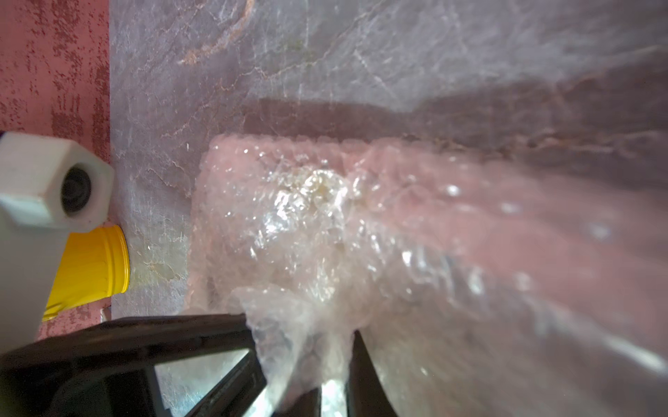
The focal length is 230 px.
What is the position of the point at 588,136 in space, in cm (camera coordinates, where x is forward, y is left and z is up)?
(6.3, -7.0, 1.7)

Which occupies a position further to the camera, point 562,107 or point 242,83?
point 242,83

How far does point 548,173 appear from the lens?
6.8 cm

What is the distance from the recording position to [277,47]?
0.129 metres

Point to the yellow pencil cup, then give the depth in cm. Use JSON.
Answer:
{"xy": [92, 265], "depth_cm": 28.9}

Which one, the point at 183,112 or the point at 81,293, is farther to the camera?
the point at 81,293

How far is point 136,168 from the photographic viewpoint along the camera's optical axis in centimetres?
28.1

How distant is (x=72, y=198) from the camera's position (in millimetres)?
99

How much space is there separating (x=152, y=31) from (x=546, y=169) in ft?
1.040

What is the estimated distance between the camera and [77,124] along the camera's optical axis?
13.73 inches

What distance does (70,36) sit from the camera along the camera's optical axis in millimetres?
319

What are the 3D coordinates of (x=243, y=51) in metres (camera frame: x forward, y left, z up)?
(0.146, 0.054, 0.090)

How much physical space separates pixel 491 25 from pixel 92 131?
0.514 metres

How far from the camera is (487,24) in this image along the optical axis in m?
0.074

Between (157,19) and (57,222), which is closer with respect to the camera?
(57,222)

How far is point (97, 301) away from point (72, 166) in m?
0.503

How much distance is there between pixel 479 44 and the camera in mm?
76

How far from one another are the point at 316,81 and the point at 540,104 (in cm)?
8.8
